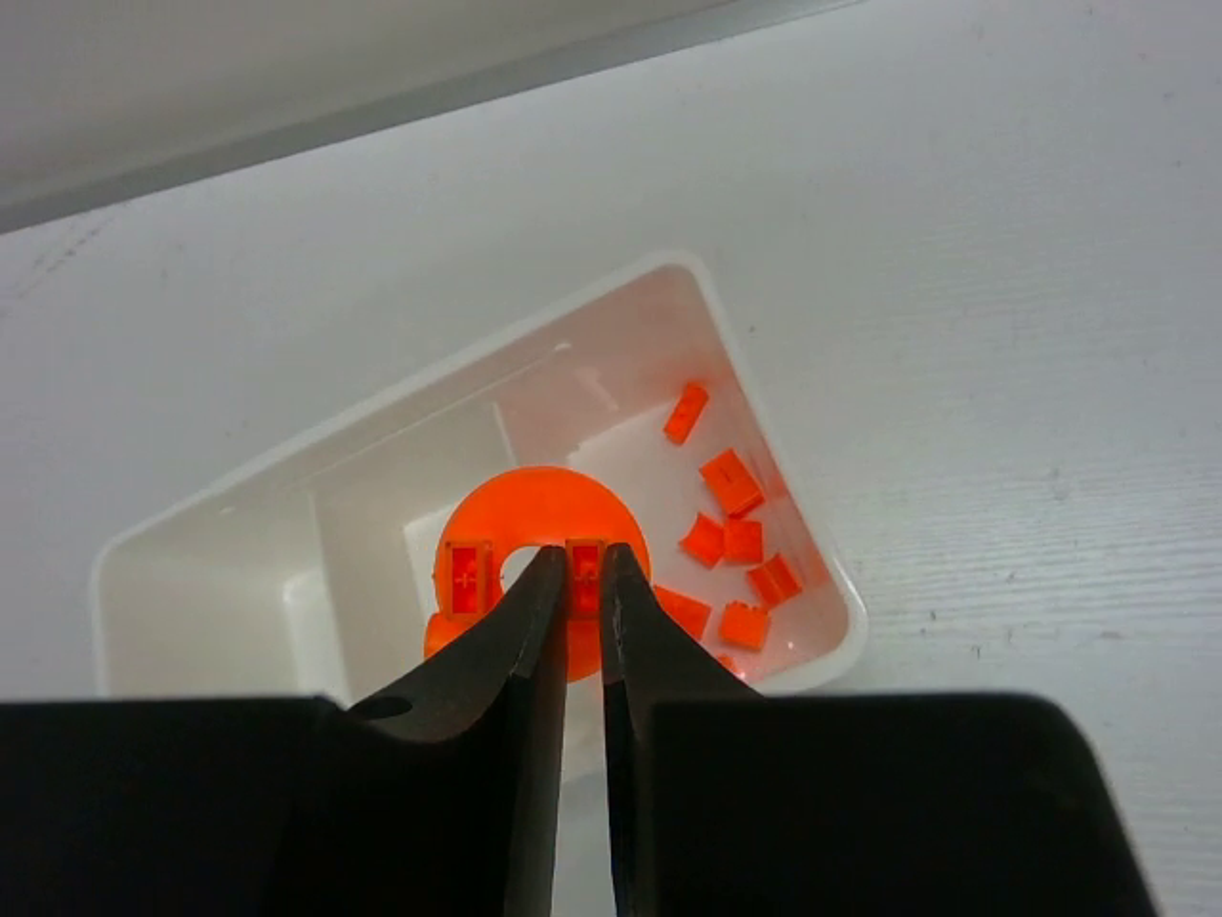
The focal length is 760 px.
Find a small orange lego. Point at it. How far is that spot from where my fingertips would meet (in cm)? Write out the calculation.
Where the fingertips would meet: pixel (588, 561), depth ≈ 14.9 cm
Small orange lego: pixel (745, 621), depth ≈ 28.6 cm
Forward = object depth - fingertip depth = 28.6 - 14.9 = 13.7 cm
Right of the fingertips ≈ 5.5 cm
Down from the fingertips ≈ 4.0 cm
Distance = √(forward² + right² + down²) = √(13.7² + 5.5² + 4.0²) = 15.3 cm
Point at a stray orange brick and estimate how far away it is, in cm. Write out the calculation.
Pixel: (736, 491)
Edge pixels: (715, 459), (749, 510)
Apparent size = √((749 - 715)² + (510 - 459)²) = 61 px
Actual size ≈ 2.4 cm
Depth = focal length · actual size / apparent size = 760 · 2.4 / 61 = 29.9 cm
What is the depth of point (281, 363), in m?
0.415
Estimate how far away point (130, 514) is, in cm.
42.2
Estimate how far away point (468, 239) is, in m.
0.396
